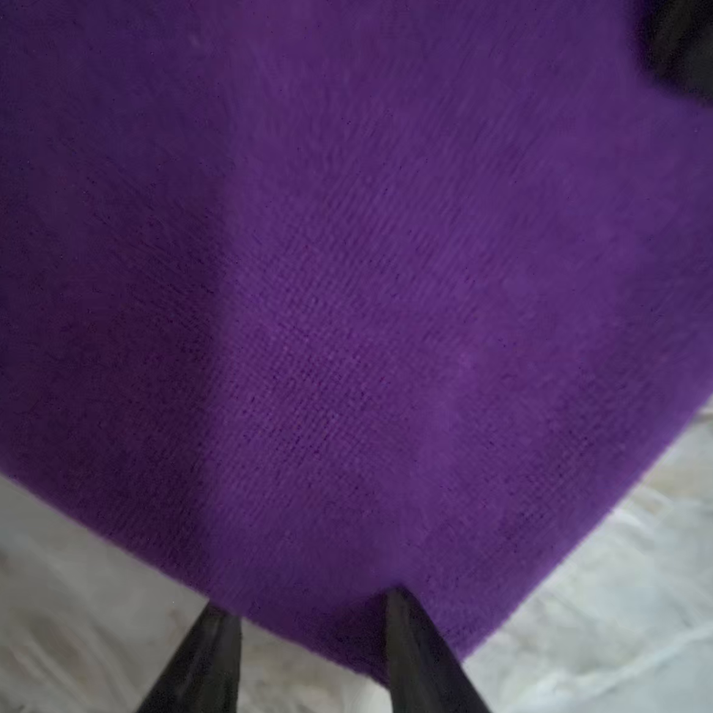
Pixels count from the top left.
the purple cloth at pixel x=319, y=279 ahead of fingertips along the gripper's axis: 16 millimetres
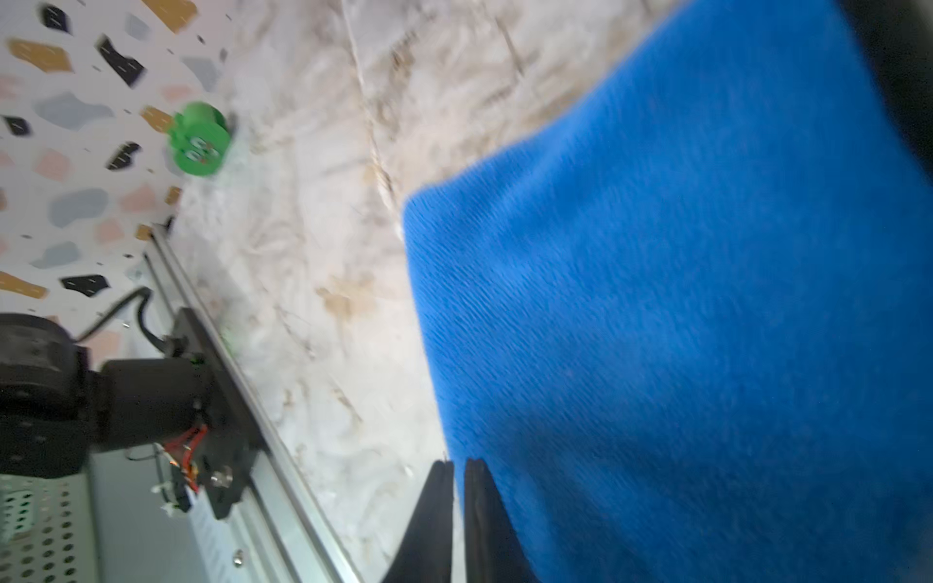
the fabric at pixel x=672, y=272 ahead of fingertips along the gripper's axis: 26 millimetres
